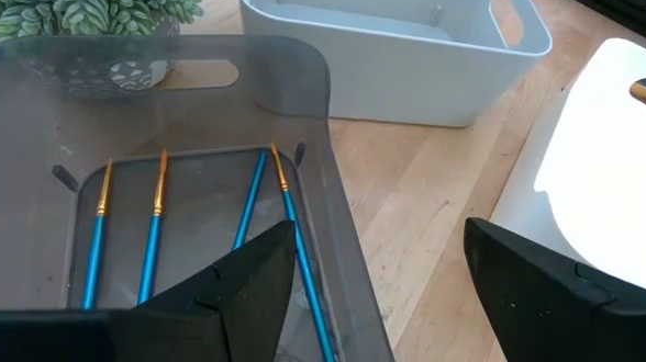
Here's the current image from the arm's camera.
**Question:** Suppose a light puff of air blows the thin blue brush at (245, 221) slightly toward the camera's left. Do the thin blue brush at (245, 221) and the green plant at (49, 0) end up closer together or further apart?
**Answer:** closer together

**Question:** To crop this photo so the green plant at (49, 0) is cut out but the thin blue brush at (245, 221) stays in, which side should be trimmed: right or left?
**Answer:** left

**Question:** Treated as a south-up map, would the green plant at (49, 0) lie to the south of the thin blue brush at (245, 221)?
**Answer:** yes

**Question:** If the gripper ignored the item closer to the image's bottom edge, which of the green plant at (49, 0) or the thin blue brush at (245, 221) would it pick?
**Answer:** the green plant

